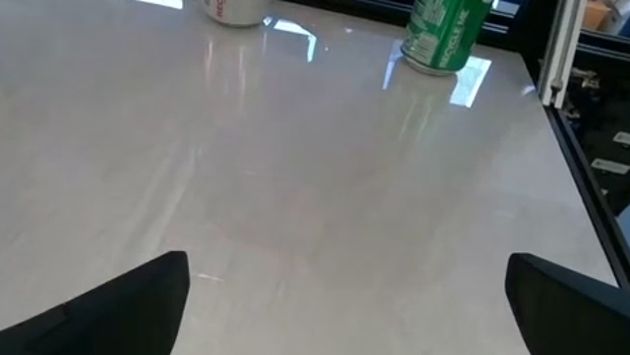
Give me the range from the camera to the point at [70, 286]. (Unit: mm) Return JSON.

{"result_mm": 206}

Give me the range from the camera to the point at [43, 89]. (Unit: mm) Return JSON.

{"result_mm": 314}

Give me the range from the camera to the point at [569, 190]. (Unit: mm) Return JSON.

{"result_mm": 336}

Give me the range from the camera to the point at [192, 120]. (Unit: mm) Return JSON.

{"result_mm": 318}

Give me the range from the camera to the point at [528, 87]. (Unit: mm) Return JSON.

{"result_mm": 453}

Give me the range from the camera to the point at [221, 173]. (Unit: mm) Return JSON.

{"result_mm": 284}

